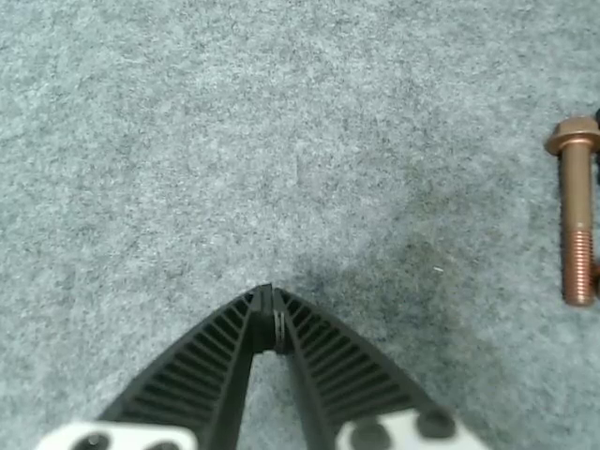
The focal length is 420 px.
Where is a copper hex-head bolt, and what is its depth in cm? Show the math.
Location: (574, 141)
Opposite edges: (572, 118), (572, 305)
Apparent size = 305 - 118 = 187 px
True size ≈ 7.6 cm
Distance = focal length × true size / apparent size = 420 × 7.6 / 187 = 17.1 cm
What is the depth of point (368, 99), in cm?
19.9
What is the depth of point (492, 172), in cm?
18.1
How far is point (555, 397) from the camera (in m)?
0.15
